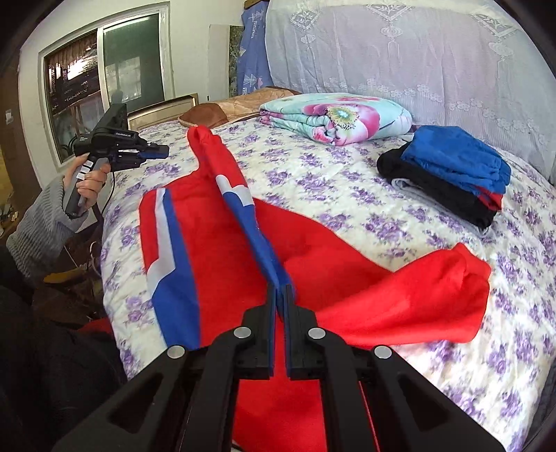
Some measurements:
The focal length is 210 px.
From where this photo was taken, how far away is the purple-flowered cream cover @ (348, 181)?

I'd say 0.399 m.

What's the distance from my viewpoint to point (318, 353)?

Somewhere near 0.071 m.

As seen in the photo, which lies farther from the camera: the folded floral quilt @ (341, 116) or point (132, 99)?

Point (132, 99) is the farther one.

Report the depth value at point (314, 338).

Roughly 0.074 m.

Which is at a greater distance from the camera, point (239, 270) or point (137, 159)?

That's point (137, 159).

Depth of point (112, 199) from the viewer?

About 0.370 m.

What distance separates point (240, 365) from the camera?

Estimated at 0.065 m.

